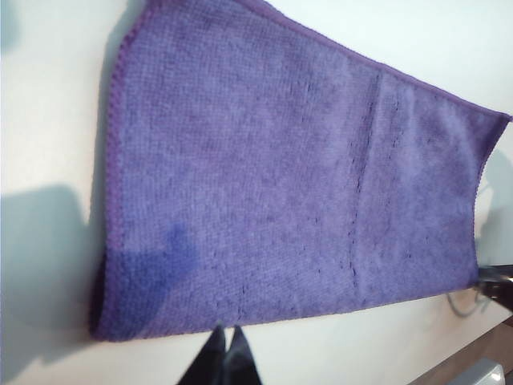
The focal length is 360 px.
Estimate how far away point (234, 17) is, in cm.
14.5
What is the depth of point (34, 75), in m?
0.12
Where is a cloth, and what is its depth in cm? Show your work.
Position in the image: (292, 178)
Edge pixels: (292, 317), (316, 33)
Apparent size = √((316 − 292)² + (317 − 33)²) = 285 px
Physical size ≈ 14.2 cm
Depth = focal length × physical size / apparent size = 360 × 14.2 / 285 = 17.9 cm
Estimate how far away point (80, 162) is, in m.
0.13
